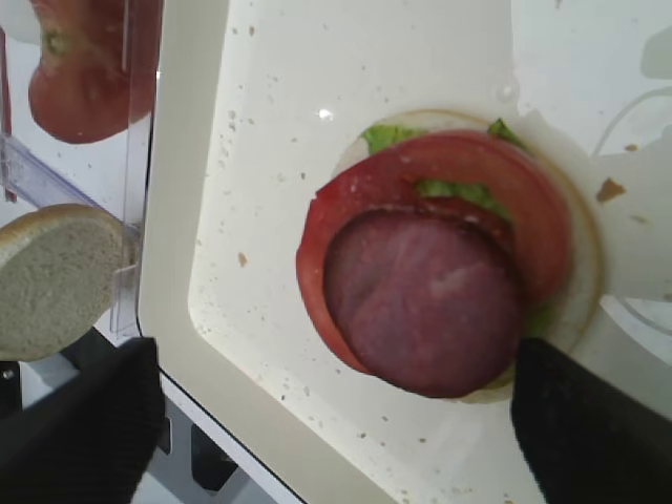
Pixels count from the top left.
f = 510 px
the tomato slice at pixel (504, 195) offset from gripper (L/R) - 4 centimeters to the right
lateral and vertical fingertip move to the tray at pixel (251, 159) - 4 centimeters to the left / 2 centimeters up
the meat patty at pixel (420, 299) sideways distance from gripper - 2 centimeters to the right
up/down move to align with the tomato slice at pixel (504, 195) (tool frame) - 4 centimeters up
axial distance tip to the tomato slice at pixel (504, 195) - 3 centimeters
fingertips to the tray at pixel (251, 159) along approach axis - 11 centimeters
